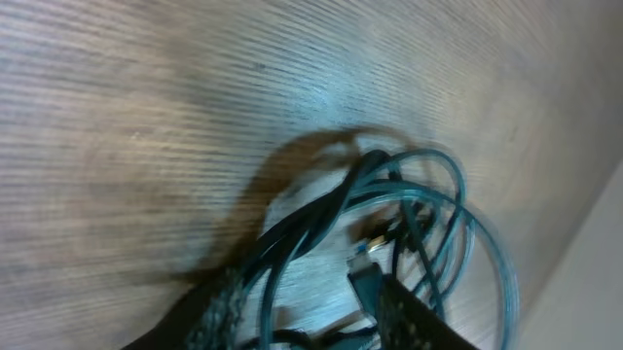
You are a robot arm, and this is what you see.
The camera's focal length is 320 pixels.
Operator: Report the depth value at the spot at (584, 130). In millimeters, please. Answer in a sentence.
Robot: The spot at (584, 130) lies at roughly 358 mm from the camera.
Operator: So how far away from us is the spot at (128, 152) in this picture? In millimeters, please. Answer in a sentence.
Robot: The spot at (128, 152) sits 94 mm from the camera.
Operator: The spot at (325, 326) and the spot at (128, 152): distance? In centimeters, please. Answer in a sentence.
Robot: distance from the spot at (325, 326) to the spot at (128, 152) is roughly 15.8 cm
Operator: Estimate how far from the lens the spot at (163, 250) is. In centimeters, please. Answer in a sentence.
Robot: From the lens, the spot at (163, 250) is about 11.3 cm away.
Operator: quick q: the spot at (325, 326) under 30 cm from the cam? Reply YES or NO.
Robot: YES.
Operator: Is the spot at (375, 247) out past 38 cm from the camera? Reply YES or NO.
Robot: NO.
